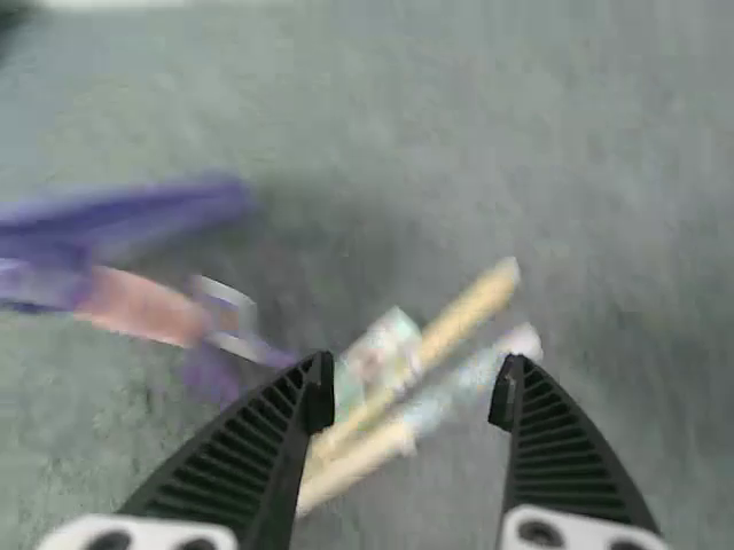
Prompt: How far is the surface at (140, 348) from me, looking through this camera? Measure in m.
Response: Roughly 0.293 m.

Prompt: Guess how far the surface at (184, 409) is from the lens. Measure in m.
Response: Roughly 0.273 m.

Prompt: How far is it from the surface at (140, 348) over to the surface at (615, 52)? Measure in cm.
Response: Roughly 32.5 cm.

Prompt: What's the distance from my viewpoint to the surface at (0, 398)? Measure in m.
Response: Roughly 0.301 m.

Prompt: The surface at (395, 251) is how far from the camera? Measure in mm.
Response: Roughly 283 mm.

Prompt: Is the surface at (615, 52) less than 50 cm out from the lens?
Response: Yep.

